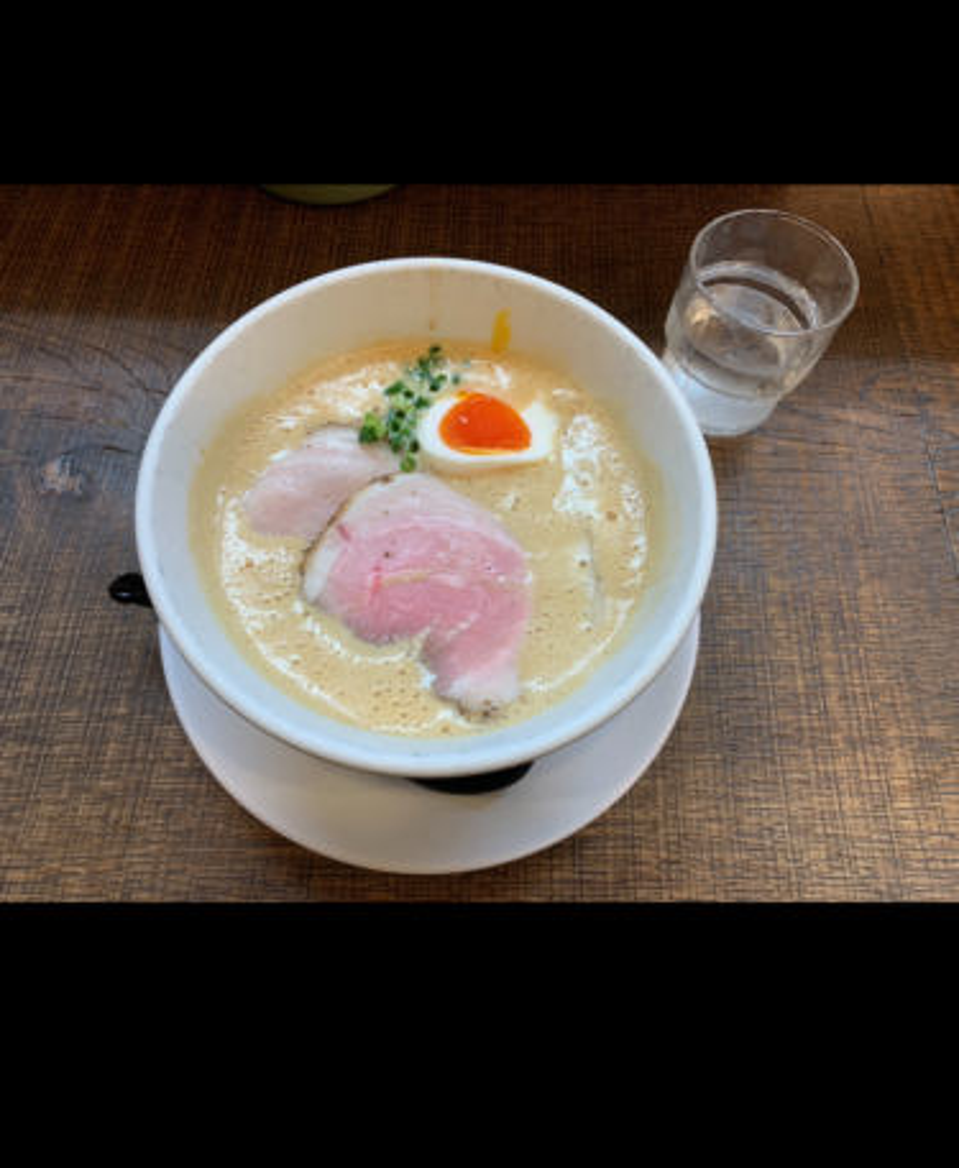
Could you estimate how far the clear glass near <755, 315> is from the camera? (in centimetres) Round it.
54 centimetres.
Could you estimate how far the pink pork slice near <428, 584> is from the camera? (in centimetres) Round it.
45 centimetres.
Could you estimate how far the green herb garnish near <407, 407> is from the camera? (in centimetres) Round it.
49 centimetres.
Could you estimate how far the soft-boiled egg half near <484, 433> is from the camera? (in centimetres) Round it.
47 centimetres.
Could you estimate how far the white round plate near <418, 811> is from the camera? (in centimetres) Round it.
43 centimetres.
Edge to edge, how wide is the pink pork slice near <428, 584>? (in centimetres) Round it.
6 centimetres.
